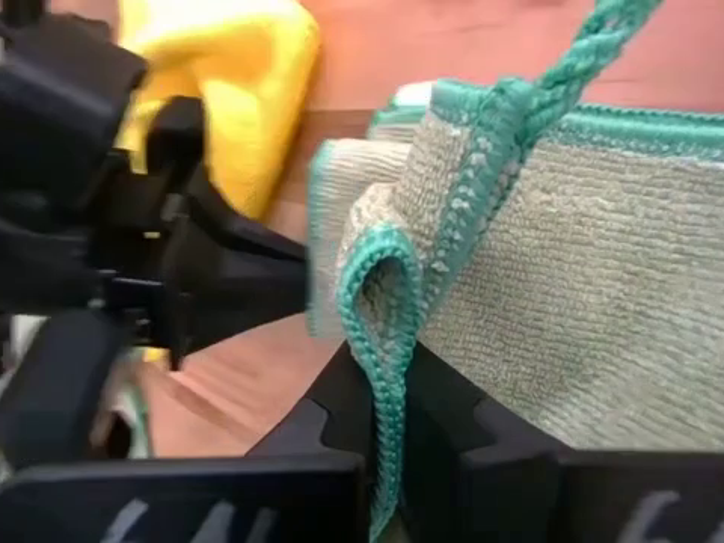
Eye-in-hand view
How far does the camera sit from the point at (362, 426)? Measure in millimetres. No need to be exact.
65 mm
Tell me: the point at (371, 55) or the point at (705, 58), which is nearer the camera?
the point at (705, 58)
Which is nearest the camera out of the point at (484, 430) and the point at (175, 148)?
the point at (484, 430)
For this photo, is the point at (210, 211) or the point at (237, 127) closer to the camera?
the point at (210, 211)
Using depth, how far is the point at (362, 426) from the point at (175, 148)? Measure in millimetres. No need to be exact.
152 mm
